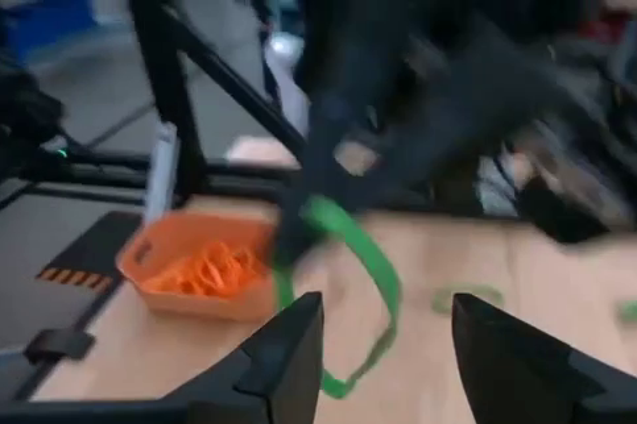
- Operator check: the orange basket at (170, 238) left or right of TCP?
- left
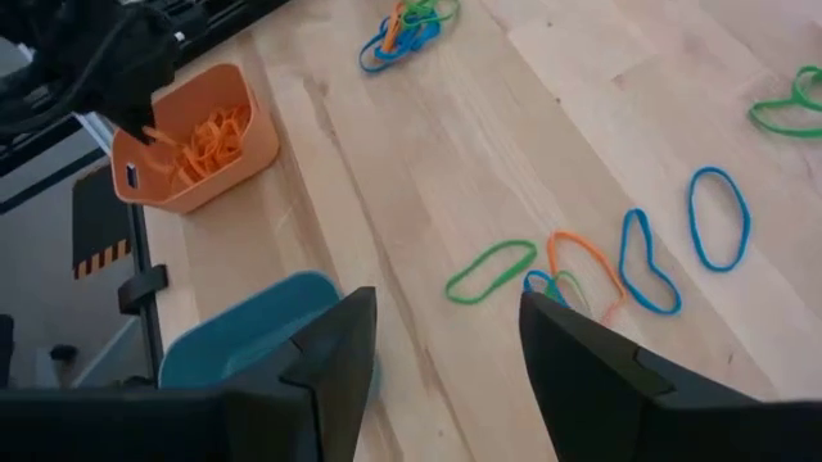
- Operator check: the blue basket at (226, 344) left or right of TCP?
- left
